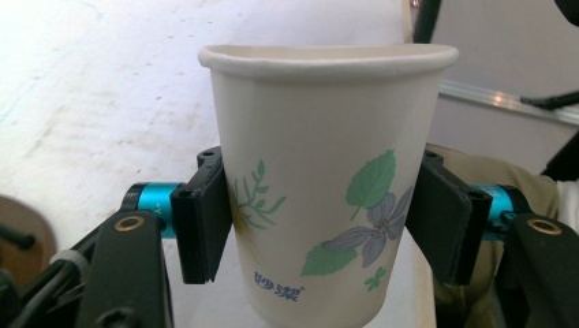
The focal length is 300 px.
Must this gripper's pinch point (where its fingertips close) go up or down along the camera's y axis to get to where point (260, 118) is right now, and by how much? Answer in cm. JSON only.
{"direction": "up", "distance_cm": 1.7}

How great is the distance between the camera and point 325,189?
6.5 centimetres

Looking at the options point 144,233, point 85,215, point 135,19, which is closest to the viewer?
point 144,233

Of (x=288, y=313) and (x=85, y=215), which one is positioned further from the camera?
(x=85, y=215)

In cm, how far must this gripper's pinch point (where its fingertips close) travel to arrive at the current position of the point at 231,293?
8.9

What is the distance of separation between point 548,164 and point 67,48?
61.0 centimetres

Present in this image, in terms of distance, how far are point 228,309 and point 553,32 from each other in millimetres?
1667

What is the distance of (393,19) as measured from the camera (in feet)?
1.048

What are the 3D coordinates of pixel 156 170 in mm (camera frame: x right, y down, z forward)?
(-91, 4, 201)

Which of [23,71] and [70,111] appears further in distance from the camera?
[23,71]

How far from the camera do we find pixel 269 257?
78 mm

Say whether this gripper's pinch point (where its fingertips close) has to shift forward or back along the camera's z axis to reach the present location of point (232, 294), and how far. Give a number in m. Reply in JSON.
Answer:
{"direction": "forward", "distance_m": 0.047}

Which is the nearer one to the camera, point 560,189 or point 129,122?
point 129,122

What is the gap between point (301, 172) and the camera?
0.063 m

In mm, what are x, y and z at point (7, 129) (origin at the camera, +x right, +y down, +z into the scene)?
(-205, -25, 214)

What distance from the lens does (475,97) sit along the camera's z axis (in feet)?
3.505

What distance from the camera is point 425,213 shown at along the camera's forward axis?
0.283 feet

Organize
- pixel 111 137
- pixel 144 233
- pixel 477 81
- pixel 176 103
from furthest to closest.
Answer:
1. pixel 477 81
2. pixel 176 103
3. pixel 111 137
4. pixel 144 233

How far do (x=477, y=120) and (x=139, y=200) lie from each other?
1.178 meters

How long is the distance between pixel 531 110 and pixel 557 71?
0.944 feet

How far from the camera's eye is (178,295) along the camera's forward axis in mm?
159

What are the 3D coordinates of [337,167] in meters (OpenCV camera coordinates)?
(0.010, 0.001, 0.062)

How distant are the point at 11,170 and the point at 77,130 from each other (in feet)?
0.149

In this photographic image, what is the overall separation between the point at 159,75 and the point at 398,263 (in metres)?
0.234

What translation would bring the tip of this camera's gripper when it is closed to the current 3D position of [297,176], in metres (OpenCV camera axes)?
(-0.008, -0.005, -0.050)

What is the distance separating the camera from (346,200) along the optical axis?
0.066m

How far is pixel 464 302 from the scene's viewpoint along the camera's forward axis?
299 millimetres
